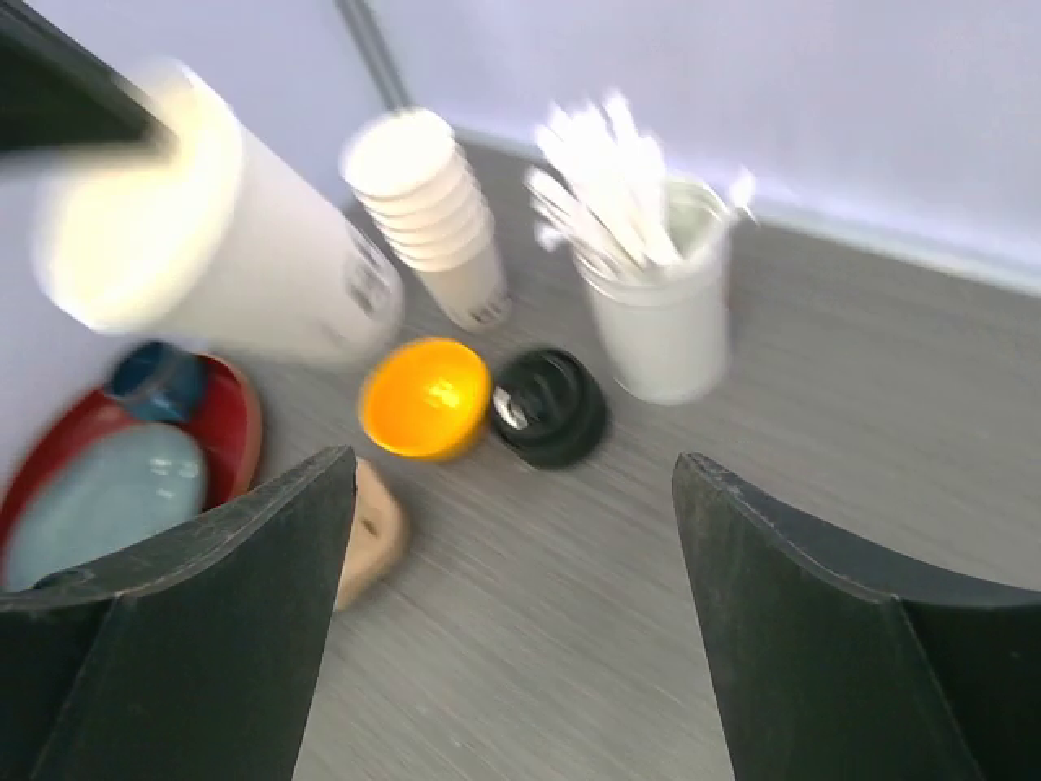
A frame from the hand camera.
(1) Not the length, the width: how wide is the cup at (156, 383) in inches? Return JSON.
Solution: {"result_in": 3.8}
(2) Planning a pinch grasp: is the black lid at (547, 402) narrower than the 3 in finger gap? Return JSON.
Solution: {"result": false}
